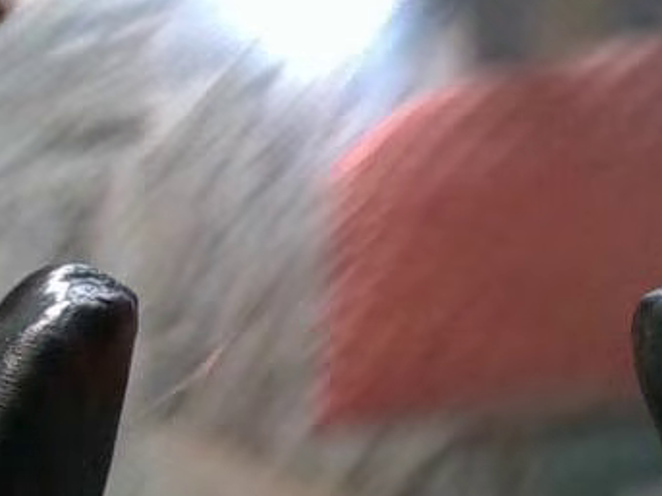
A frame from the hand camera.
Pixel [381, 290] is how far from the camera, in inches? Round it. 16 in.
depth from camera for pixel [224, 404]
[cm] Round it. 85 cm.
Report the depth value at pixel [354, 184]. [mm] 460 mm.
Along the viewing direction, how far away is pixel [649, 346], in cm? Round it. 10 cm.
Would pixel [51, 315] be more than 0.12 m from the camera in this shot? No.
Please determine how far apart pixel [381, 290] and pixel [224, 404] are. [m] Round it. 0.49 m.
